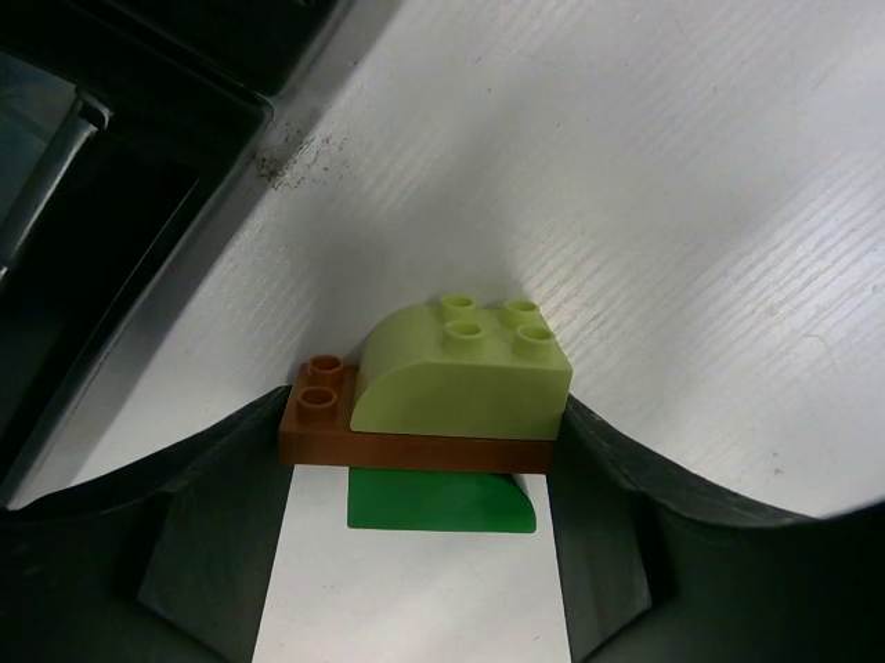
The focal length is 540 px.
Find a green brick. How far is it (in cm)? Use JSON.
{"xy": [436, 502], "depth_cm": 12.8}
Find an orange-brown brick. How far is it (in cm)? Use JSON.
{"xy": [318, 416], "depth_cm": 12.0}
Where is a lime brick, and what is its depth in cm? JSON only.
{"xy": [463, 366], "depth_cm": 11.2}
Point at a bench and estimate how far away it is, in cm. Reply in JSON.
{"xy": [665, 166], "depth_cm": 13.0}
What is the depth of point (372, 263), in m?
0.135
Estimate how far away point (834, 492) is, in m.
0.183
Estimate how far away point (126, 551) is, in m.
0.068
